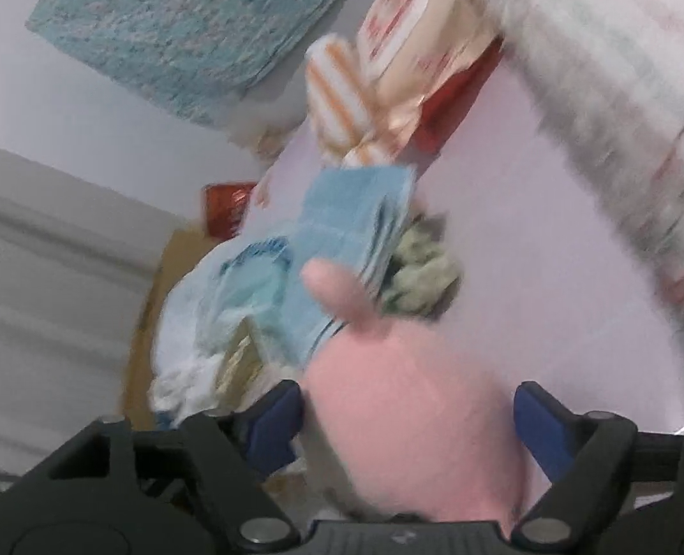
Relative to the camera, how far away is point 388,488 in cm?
12.2

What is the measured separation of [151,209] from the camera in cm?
204.7

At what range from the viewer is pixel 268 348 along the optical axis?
1.016 ft

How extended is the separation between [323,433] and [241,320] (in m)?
0.206

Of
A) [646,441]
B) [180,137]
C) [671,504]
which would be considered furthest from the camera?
[180,137]

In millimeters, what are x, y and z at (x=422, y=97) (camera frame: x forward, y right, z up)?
(290, 49, 117)

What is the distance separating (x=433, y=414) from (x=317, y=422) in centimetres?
3.3

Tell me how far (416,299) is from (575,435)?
16.3cm

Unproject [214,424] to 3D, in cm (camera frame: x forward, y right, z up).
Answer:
(9.6, -2.8, -3.1)

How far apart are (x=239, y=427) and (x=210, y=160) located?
1.992 meters

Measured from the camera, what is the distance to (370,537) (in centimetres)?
5.9

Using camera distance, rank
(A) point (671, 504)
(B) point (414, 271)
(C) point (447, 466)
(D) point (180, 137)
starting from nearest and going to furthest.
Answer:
1. (A) point (671, 504)
2. (C) point (447, 466)
3. (B) point (414, 271)
4. (D) point (180, 137)

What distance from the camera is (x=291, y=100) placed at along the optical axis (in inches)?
72.41

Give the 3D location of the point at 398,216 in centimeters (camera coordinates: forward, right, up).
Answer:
(25.5, 3.0, 3.3)

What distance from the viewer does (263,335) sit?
1.035ft

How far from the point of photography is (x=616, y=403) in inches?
5.65

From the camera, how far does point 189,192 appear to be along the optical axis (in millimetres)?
2016

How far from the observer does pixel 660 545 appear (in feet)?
0.146

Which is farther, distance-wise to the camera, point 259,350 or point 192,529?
point 259,350

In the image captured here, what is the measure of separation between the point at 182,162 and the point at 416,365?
2.001 m

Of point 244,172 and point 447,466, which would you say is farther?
point 244,172

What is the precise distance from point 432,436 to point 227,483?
6.9cm

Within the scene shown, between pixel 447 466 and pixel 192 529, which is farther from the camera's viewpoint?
pixel 447 466
